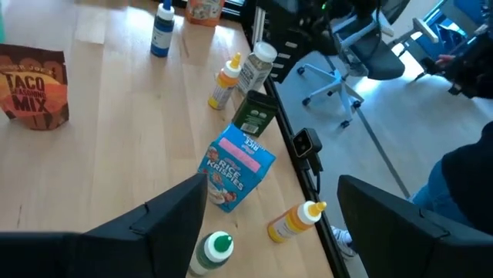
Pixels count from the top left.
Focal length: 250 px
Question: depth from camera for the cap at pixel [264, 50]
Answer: 465 millimetres.

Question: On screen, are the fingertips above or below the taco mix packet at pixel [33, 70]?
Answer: Below.

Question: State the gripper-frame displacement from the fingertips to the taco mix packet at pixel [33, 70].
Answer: Left by 246 millimetres, up by 36 millimetres, forward by 182 millimetres.

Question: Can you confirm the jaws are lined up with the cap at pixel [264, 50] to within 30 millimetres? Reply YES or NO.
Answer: NO.

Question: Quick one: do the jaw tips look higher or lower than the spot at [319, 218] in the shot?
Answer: Higher.

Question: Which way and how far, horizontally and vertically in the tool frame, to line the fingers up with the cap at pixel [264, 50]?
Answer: Right by 18 millimetres, up by 56 millimetres.

